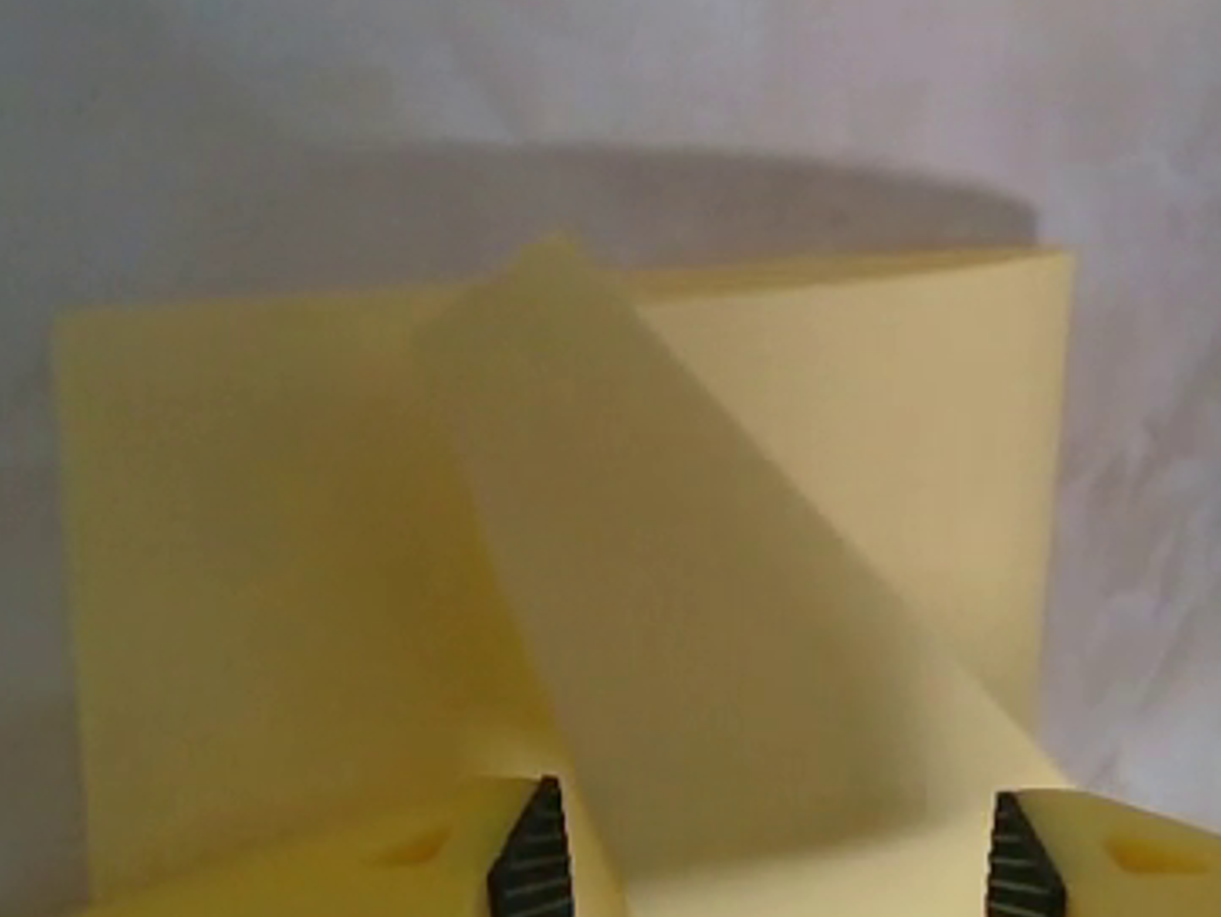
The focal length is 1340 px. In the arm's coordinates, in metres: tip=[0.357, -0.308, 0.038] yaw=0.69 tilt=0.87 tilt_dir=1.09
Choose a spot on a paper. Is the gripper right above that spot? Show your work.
Paper: at (725, 556)
Where the gripper would land: (701, 811)
Offset right in the image ≈ 0.005 m
Offset up in the image ≈ 0.018 m
Image right, in the arm's axes = (cos(yaw), sin(yaw)) = (cos(0.69), sin(0.69)) = (0.771, 0.637)
Image up, in the arm's axes = (-sin(yaw), cos(yaw)) = (-0.637, 0.771)
Move = offset right · image right + offset up · image up = 0.005 · (0.771, 0.637) + 0.018 · (-0.637, 0.771) = (-0.008, 0.017) m
New position = tip + move = (0.357, -0.308) + (-0.008, 0.017) = (0.349, -0.291) m
Distance to move = √((-0.008)² + 0.017²) = 0.019 m
Lined up (within 0.02 m)? 0.019 < 0.02, so yes
